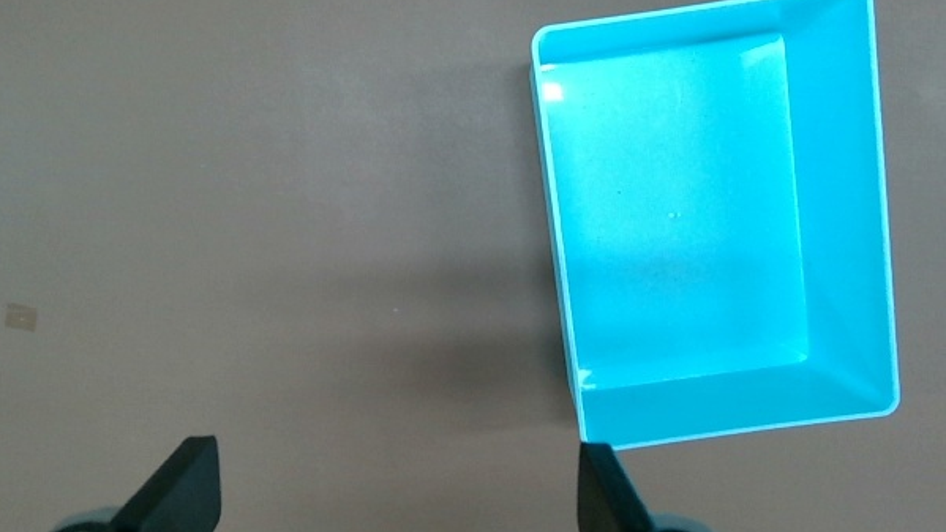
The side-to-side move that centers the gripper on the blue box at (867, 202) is 33.2 cm to the right.
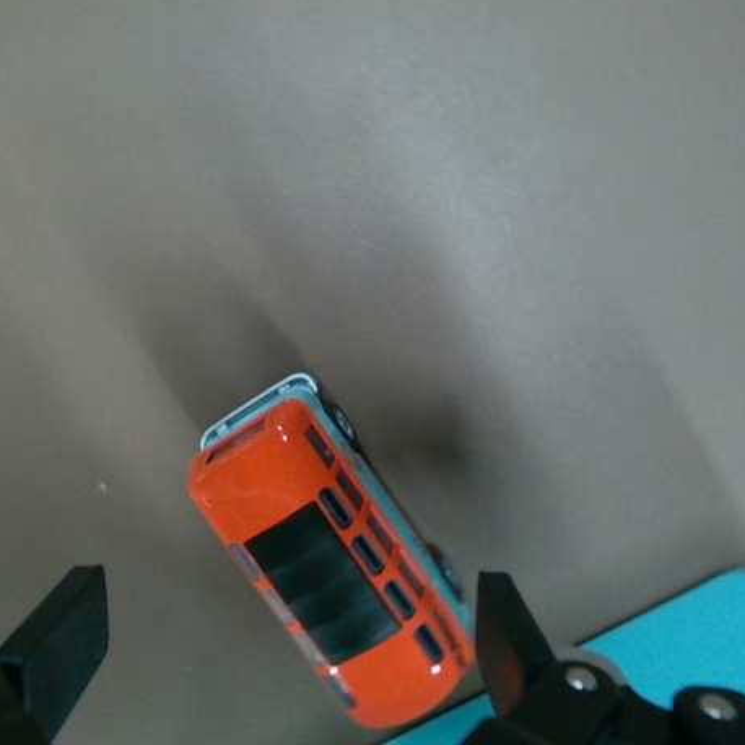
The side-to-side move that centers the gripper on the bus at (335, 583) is 1.0 cm to the right.
